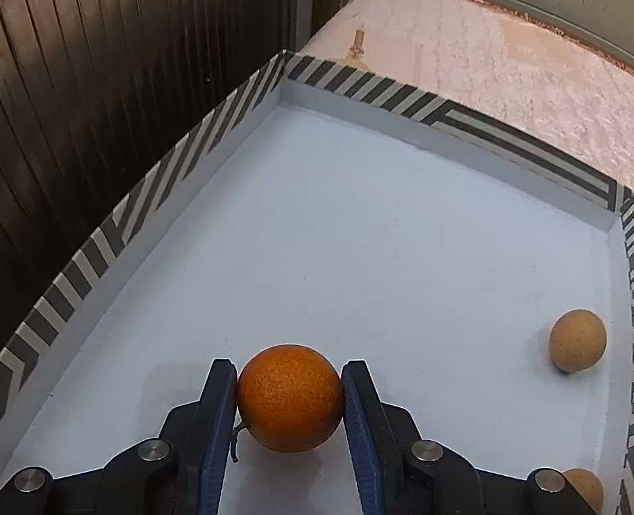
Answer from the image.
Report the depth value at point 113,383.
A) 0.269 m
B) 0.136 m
B
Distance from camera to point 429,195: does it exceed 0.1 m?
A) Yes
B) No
A
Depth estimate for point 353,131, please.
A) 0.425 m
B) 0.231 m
B
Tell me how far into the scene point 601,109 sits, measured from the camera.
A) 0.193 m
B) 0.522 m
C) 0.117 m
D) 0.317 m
D
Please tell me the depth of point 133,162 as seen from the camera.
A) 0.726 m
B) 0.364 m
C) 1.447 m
B
